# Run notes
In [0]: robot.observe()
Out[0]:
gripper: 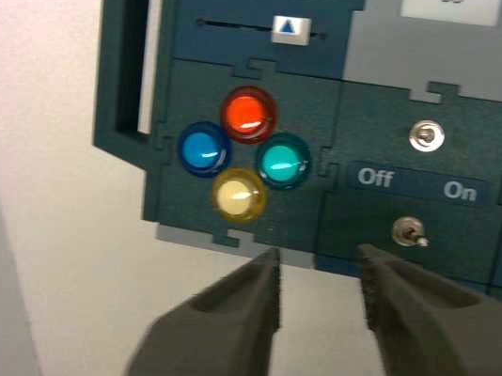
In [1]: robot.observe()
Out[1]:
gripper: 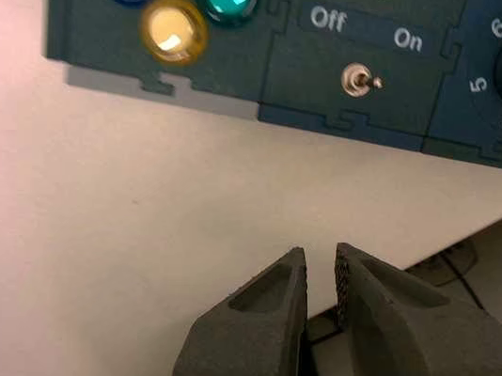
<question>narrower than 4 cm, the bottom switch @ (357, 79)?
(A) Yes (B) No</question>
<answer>(A)</answer>
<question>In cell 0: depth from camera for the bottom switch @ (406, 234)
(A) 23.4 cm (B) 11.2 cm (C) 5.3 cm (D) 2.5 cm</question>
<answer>(A)</answer>
